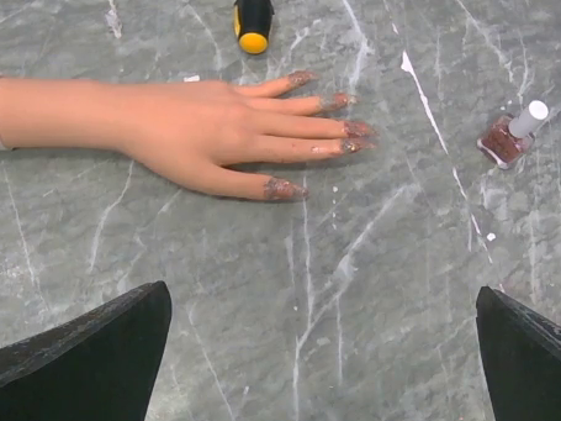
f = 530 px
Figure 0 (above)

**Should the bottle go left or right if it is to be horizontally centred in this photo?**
Left.

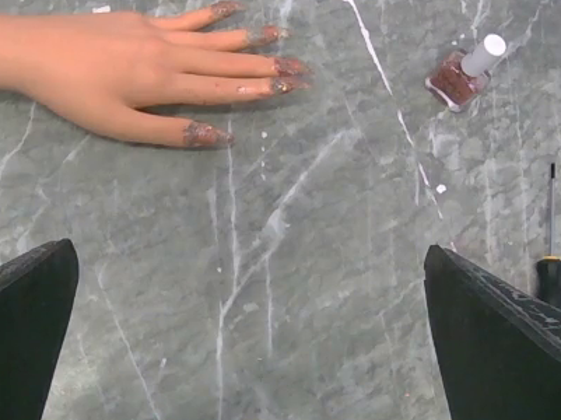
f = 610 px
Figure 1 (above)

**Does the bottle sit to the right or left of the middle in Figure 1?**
Right.

